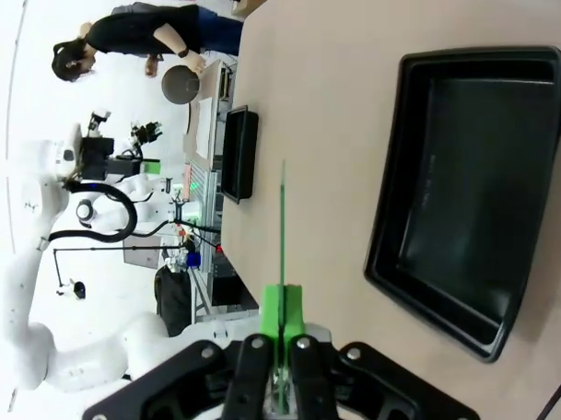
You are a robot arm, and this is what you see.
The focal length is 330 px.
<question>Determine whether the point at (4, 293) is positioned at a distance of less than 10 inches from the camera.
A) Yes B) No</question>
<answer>B)</answer>
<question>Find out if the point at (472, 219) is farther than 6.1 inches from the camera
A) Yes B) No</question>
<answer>A)</answer>
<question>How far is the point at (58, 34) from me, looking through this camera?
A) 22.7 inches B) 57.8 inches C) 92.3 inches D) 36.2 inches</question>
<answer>C)</answer>
